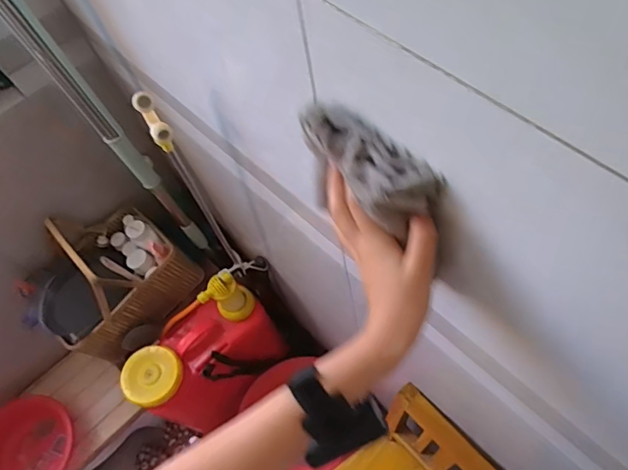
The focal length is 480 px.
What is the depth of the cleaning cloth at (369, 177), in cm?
34.8
